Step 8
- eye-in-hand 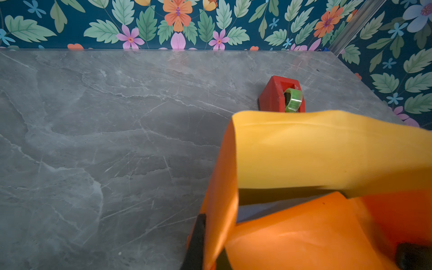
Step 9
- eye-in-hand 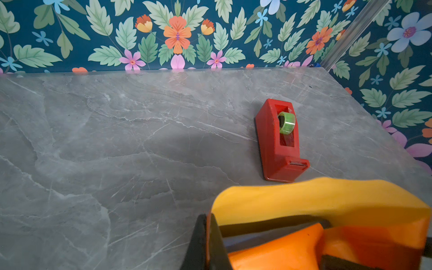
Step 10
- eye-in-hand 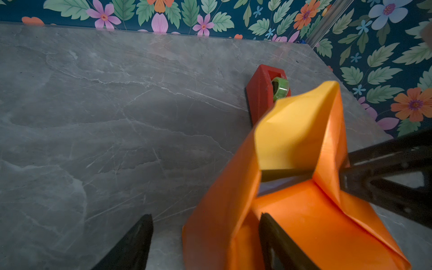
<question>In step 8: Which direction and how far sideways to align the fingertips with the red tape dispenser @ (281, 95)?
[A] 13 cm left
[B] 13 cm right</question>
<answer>B</answer>
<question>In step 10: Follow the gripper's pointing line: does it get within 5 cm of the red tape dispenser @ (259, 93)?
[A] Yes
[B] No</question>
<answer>B</answer>
